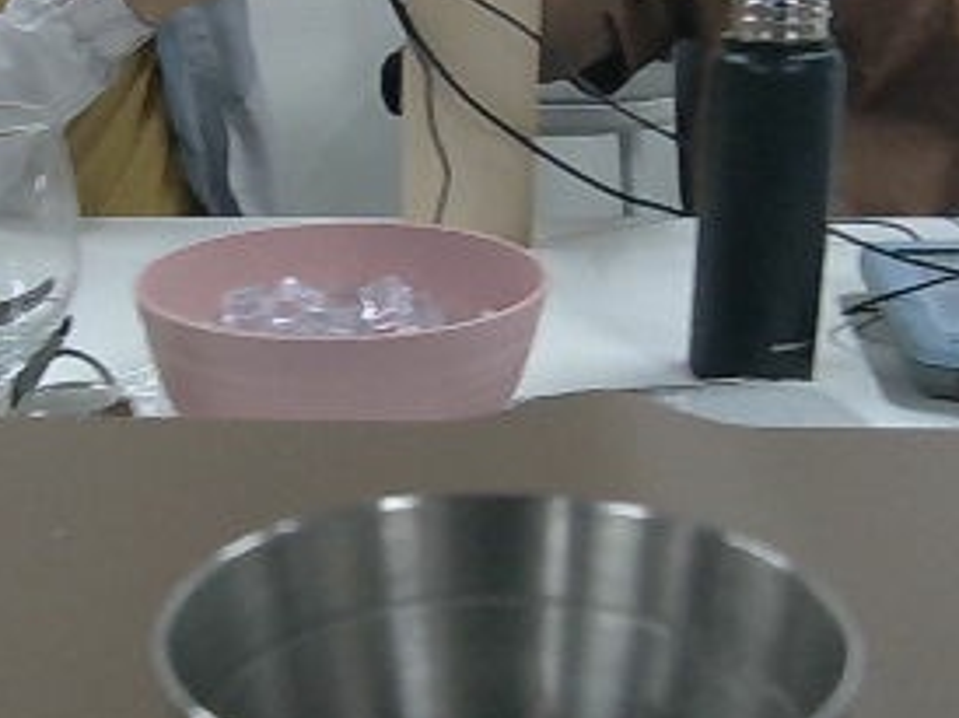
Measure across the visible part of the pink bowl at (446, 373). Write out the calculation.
Real size ≈ 17.4 cm
Edges: (141, 320), (537, 320)
Size in pixels = 537 - 141 = 396 px
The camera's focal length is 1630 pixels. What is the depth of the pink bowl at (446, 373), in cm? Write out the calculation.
Distance = focal length × real size / size in pixels = 1630 × 17.4 / 396 = 71.6 cm
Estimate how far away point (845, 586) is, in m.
0.448
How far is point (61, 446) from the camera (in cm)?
55.5
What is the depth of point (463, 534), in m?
0.251
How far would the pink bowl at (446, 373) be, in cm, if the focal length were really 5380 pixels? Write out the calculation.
Distance = focal length × real size / size in pixels = 5380 × 17.4 / 396 = 236.4 cm
